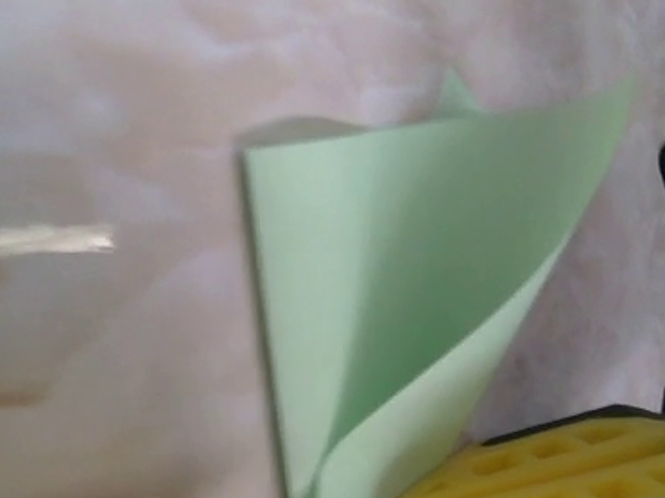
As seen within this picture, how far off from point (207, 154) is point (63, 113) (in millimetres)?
22

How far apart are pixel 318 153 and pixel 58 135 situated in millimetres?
47

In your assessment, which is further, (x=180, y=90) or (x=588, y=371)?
(x=588, y=371)

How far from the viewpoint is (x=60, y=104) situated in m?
0.079

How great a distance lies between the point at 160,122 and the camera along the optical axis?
90mm

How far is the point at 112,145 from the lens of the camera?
0.085 meters

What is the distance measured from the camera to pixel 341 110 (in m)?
0.121

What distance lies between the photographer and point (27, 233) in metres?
0.076

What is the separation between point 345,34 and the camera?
0.121 metres

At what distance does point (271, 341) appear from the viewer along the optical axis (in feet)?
0.355

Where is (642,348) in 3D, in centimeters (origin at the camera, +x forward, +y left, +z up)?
(26.3, -11.2, -3.6)

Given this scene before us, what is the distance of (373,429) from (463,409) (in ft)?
0.089

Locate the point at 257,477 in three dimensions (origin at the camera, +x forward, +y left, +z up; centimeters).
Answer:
(10.6, 1.2, -3.5)

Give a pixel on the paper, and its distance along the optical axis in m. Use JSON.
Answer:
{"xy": [411, 264], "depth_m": 0.138}

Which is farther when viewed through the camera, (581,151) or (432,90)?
(581,151)

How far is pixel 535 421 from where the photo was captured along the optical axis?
19.0 cm

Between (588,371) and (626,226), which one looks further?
(626,226)
